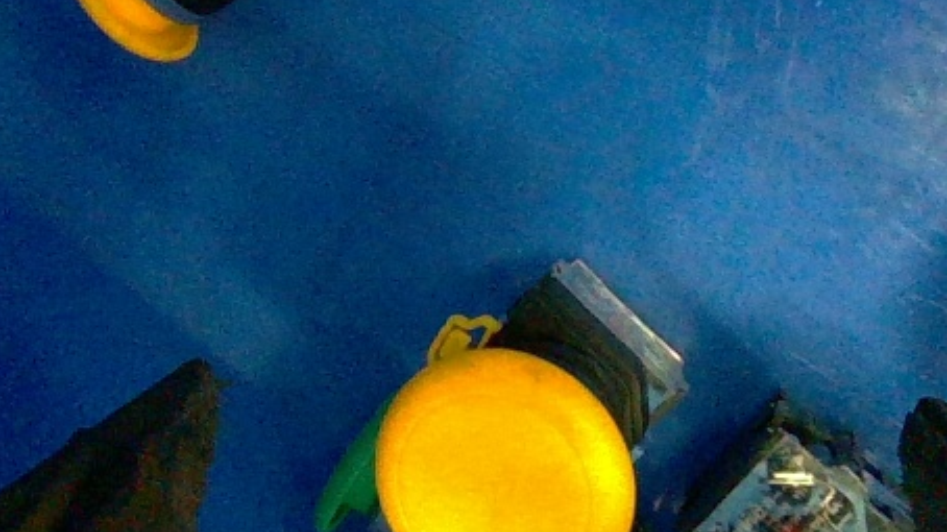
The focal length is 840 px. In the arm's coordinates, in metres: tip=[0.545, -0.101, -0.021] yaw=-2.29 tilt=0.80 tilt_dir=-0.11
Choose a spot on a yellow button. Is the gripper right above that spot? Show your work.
Yellow button: pixel (503, 460)
Going straight down, the gripper lands at: (575, 390)
Error right in the image ≈ -0.009 m
Error up in the image ≈ -0.009 m
Image right, in the arm's axes = (cos(yaw), sin(yaw)) = (cos(-2.29), sin(-2.29)) = (-0.659, -0.752)
Image up, in the arm's axes = (-sin(yaw), cos(yaw)) = (0.752, -0.659)
Move = error right × image right + error up × image up = -0.009 × (-0.659, -0.752) + (-0.009) × (0.752, -0.659) = (-0.001, 0.013) m
Goal = tip + move = (0.545, -0.101) + (-0.001, 0.013) = (0.544, -0.088) m
Distance to move = √((-0.001)² + 0.013²) = 0.013 m
Lined up (within 0.02 m)? 0.013 < 0.02, so yes
